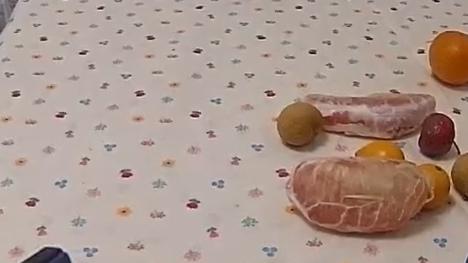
Suppose the arm on whichever side of the frame is closer handles the orange at (x=453, y=54). Is that the right-side arm? Answer: yes
If I poke the peeled pink pomelo segment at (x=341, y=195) on its left side, will it slide toward the centre of the photo? Answer: no
Once the picture is rotated 180 degrees, which would have the smaller top-origin y pixel value, the peeled pink pomelo segment or the orange at (x=453, y=54)? Answer: the peeled pink pomelo segment
In the picture, is moving to the peeled pink pomelo segment from the centre a move towards or away from the right edge? Answer: towards
